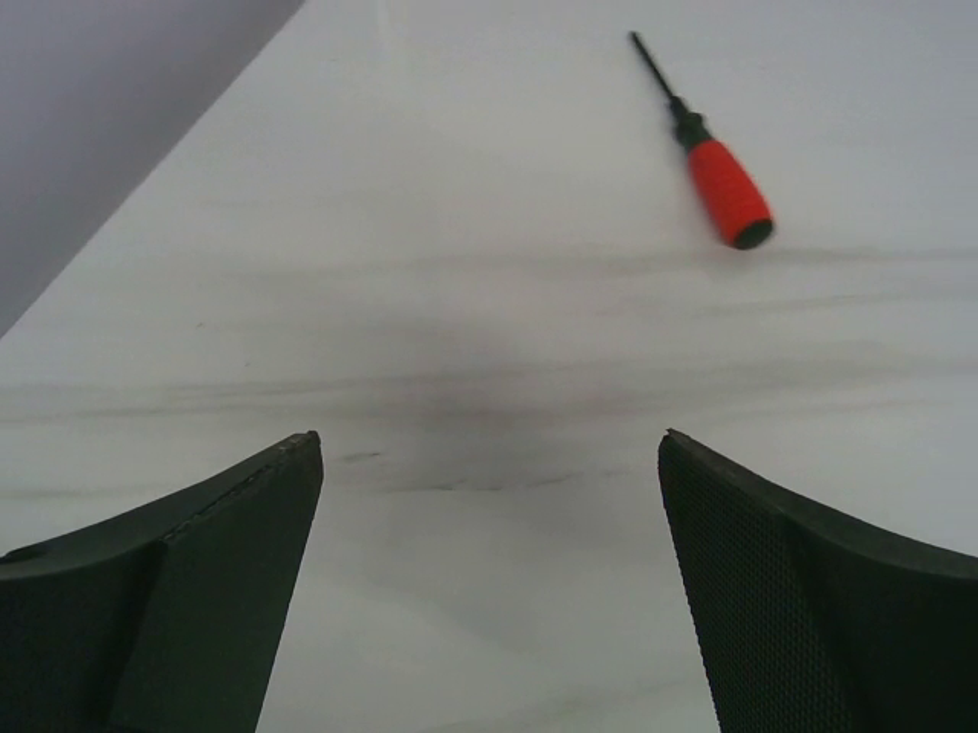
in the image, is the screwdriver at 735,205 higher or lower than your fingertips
Higher.
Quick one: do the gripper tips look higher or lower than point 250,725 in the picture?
Higher.
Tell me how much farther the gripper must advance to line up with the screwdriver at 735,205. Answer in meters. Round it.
0.15 meters.
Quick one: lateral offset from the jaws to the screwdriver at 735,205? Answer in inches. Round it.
Right 5 inches.
